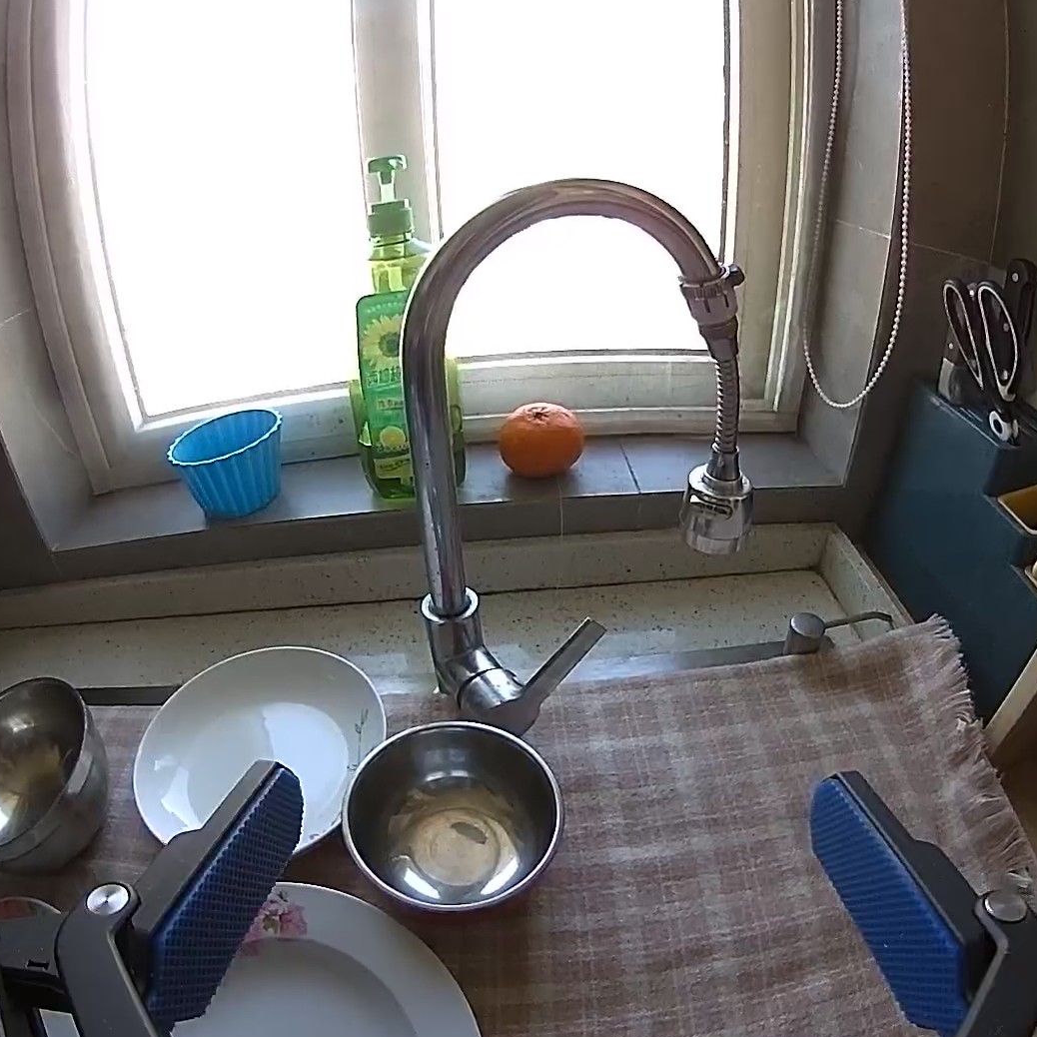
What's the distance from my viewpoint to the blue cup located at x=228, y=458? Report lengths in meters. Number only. 0.457
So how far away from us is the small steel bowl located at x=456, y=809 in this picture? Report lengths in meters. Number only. 0.329
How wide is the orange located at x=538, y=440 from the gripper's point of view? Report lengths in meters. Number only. 0.074
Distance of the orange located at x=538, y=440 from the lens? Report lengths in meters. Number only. 0.506
